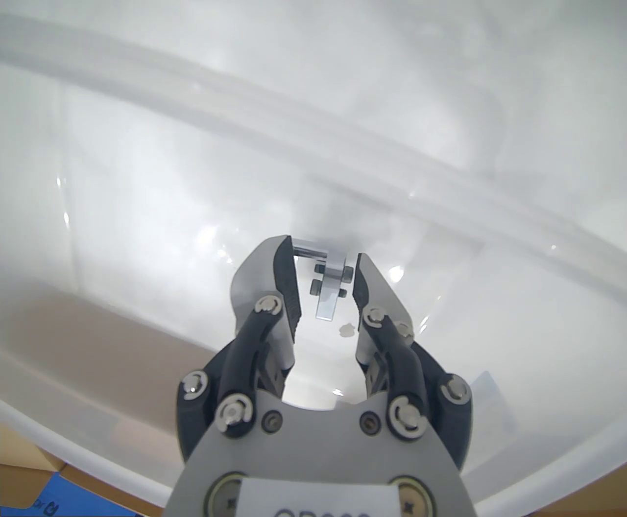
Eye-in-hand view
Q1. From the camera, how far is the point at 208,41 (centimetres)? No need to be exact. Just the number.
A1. 10

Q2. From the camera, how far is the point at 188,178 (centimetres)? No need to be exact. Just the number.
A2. 13

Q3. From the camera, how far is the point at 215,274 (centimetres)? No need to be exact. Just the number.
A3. 16

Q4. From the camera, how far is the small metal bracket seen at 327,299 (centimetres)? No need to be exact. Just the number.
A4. 13

